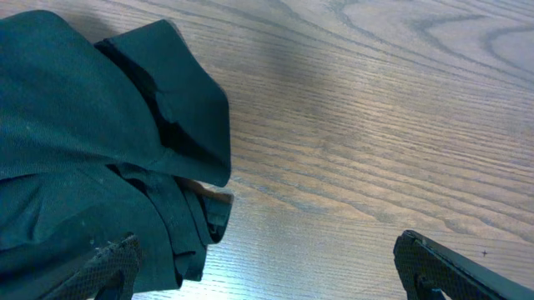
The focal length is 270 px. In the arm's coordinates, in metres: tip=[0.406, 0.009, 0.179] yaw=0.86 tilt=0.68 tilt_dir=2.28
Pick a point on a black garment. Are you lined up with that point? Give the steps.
Black garment: at (115, 124)
Going straight down, the gripper lands at: (244, 222)
Error right in the picture ≈ -0.113 m
Error up in the picture ≈ 0.081 m
Picture right, in the arm's axes = (cos(yaw), sin(yaw)) = (cos(0.86), sin(0.86)) = (0.652, 0.758)
Picture up, in the arm's axes = (-sin(yaw), cos(yaw)) = (-0.758, 0.652)
Move = error right × picture right + error up × picture up = -0.113 × (0.652, 0.758) + 0.081 × (-0.758, 0.652) = (-0.135, -0.033) m
Target = tip + move = (0.406, 0.009) + (-0.135, -0.033) = (0.271, -0.024) m
Distance to move = √((-0.135)² + (-0.033)²) = 0.139 m
Lined up (within 0.02 m)? 0.139 ≥ 0.02, so no
